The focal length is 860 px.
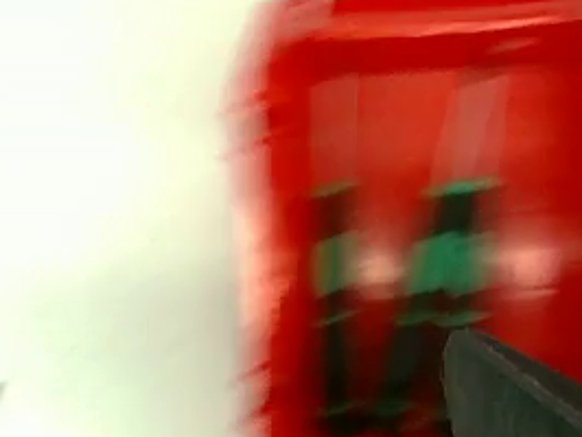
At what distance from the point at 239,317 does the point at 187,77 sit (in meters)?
0.102

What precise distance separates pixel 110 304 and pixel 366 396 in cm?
11.4

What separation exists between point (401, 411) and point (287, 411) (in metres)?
0.054

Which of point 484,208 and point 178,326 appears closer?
point 484,208

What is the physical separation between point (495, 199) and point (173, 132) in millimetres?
131

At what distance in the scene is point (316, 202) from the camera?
33.7 cm

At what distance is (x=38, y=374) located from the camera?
1.204 ft

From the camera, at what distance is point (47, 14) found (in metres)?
0.366

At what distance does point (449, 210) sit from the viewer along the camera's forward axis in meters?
0.338

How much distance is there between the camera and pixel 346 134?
1.119 feet

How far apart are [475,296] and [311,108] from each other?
0.095 m

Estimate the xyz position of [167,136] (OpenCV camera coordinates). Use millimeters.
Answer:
(-52, -34, 359)

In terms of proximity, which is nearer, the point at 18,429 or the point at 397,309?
the point at 397,309

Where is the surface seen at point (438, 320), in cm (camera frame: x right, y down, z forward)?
(5.5, 3.8, 33.2)

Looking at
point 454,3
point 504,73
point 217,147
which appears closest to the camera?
point 454,3

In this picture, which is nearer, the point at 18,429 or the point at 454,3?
the point at 454,3

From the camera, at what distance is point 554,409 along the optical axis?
0.352ft

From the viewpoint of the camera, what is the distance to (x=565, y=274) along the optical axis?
33.2 centimetres

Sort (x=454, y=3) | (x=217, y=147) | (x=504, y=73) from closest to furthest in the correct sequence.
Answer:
(x=454, y=3) < (x=504, y=73) < (x=217, y=147)

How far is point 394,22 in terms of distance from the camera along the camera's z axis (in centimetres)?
31.0

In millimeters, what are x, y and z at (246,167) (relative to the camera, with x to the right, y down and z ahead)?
(-19, -21, 355)

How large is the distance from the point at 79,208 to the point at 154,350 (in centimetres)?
6.9

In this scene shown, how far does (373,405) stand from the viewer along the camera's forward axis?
13.00 inches
